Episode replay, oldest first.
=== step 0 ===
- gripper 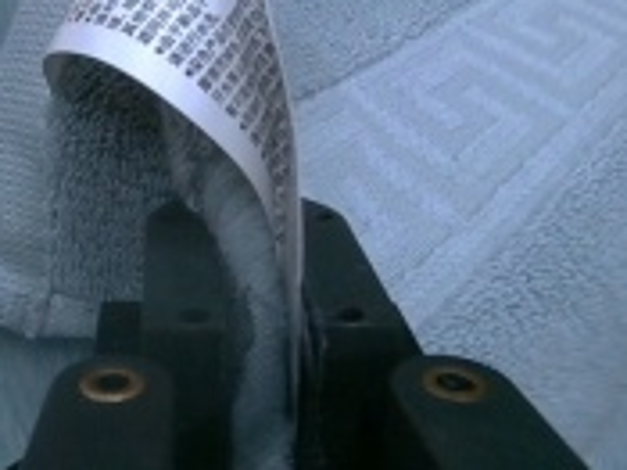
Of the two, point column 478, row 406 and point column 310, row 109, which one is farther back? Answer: Point column 310, row 109
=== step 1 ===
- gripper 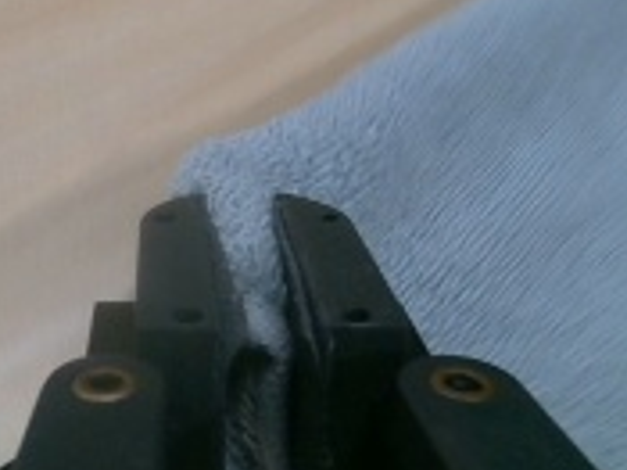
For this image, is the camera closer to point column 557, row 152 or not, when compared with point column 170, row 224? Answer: No
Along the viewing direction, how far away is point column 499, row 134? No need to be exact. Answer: 182mm
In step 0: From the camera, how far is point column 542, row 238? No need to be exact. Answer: 153mm
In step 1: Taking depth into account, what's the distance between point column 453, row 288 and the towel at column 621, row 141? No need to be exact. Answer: 73mm
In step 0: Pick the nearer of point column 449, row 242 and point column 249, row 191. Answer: Point column 249, row 191
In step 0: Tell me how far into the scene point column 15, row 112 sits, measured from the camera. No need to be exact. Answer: 110mm
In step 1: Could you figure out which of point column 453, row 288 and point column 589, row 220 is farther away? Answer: Point column 589, row 220
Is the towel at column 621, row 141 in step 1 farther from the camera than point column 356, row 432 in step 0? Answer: Yes
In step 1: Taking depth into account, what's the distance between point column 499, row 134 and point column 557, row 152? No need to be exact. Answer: 15mm
